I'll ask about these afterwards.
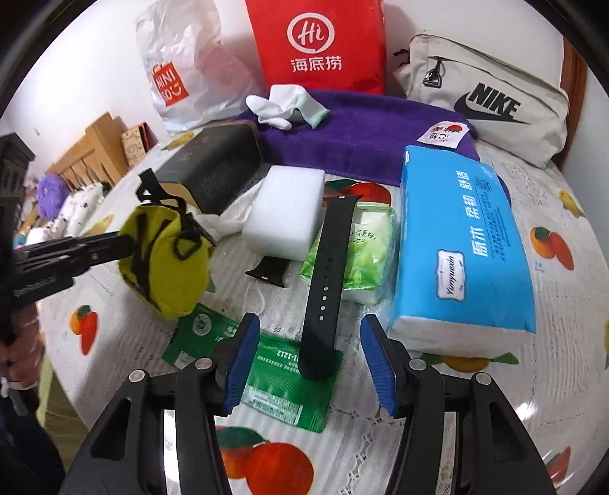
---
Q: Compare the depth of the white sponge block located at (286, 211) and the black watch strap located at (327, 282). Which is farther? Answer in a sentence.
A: Of the white sponge block located at (286, 211) and the black watch strap located at (327, 282), the one with the larger depth is the white sponge block.
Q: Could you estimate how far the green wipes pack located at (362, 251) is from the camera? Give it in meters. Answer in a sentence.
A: In camera coordinates, the green wipes pack located at (362, 251) has a depth of 0.153m.
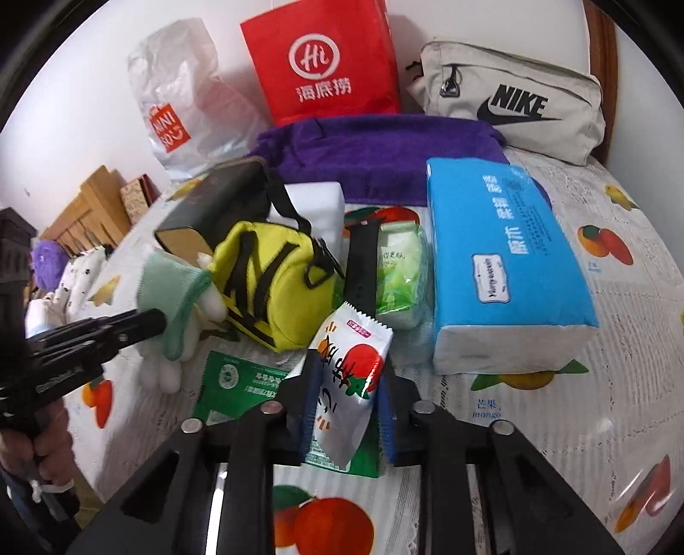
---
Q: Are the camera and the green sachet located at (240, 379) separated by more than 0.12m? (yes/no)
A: Yes
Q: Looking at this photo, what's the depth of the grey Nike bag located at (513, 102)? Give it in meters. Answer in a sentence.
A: From the viewpoint of this photo, the grey Nike bag located at (513, 102) is 0.252m away.
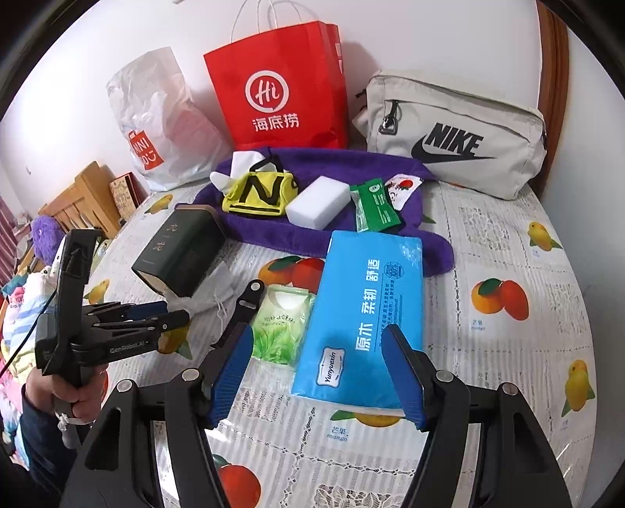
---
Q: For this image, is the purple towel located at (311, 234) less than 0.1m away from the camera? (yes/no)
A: No
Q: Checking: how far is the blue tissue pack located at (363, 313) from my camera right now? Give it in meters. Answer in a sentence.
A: The blue tissue pack located at (363, 313) has a depth from the camera of 0.170m.
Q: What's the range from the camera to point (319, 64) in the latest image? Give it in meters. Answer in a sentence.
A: Judging by eye, point (319, 64) in the latest image is 0.280m from the camera.
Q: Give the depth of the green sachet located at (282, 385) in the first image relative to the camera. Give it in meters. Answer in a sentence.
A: The green sachet located at (282, 385) in the first image appears at a camera distance of 0.127m.
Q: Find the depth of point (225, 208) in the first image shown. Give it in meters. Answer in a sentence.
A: Relative to the camera, point (225, 208) in the first image shown sits at a depth of 0.232m.
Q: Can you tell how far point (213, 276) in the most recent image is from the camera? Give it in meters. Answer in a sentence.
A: The distance from the camera to point (213, 276) in the most recent image is 0.264m.
